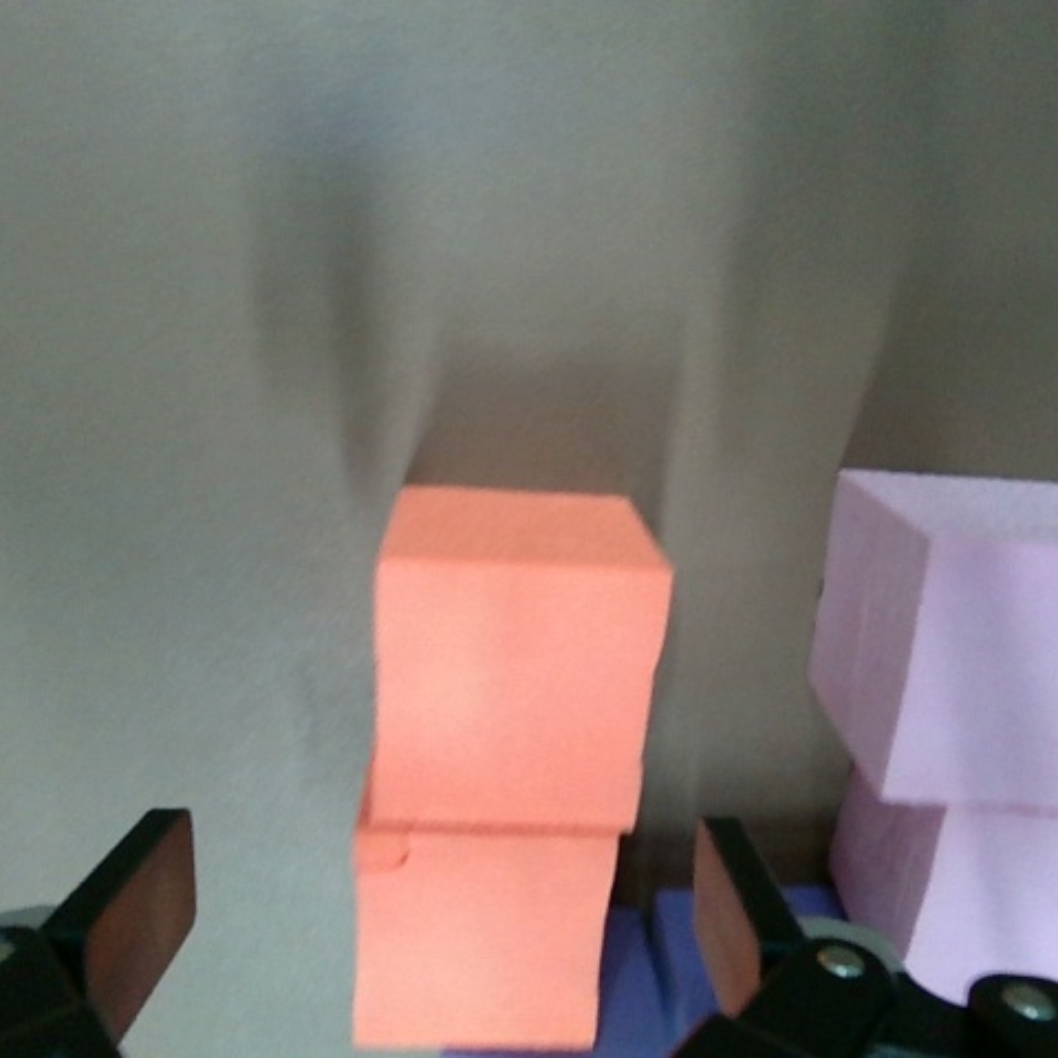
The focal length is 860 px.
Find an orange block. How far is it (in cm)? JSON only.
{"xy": [477, 924], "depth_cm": 19.5}
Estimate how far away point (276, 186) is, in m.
0.200
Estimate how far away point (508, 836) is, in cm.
18.8
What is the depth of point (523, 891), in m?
0.192
